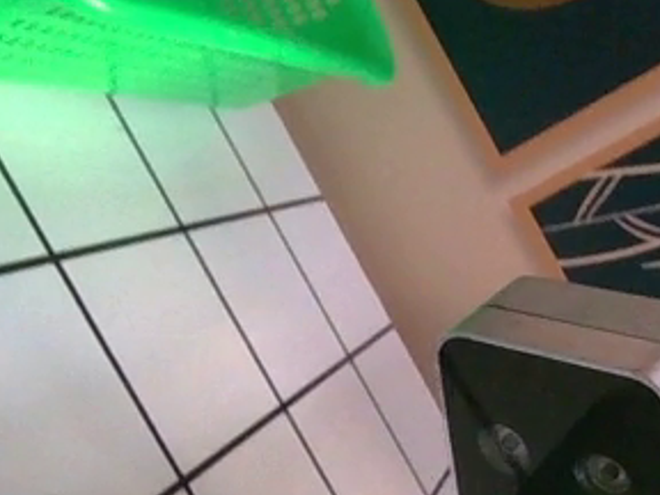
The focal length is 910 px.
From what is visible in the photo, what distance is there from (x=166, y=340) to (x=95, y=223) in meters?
0.057

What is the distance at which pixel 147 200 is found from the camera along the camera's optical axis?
17.40 inches

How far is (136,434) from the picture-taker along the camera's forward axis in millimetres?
349

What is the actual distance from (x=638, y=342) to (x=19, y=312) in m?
0.255

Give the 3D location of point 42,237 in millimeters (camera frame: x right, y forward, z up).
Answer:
(-110, 364, 3)

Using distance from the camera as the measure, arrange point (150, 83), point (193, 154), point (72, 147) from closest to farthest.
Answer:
point (72, 147)
point (150, 83)
point (193, 154)

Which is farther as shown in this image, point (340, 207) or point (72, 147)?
point (340, 207)

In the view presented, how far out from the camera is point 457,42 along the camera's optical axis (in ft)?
2.186

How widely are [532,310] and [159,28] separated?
0.208 m

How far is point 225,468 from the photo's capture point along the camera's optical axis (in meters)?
0.385

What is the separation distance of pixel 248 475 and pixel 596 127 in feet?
1.244

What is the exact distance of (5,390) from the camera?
30.6cm

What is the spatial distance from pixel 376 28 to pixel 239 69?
149 mm

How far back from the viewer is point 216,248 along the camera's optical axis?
0.475 m

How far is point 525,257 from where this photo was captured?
2.180 ft

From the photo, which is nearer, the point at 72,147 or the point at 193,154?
the point at 72,147

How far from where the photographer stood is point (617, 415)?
5.02 inches

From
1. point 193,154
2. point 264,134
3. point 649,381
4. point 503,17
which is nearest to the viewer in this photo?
point 649,381

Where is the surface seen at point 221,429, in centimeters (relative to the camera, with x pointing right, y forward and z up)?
(-4.7, 39.6, -8.0)

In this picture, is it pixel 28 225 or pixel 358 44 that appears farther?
pixel 358 44

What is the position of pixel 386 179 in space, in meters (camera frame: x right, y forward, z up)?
(0.044, 0.694, 0.050)

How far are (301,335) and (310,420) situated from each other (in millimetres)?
57

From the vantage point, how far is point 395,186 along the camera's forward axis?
69.2 cm
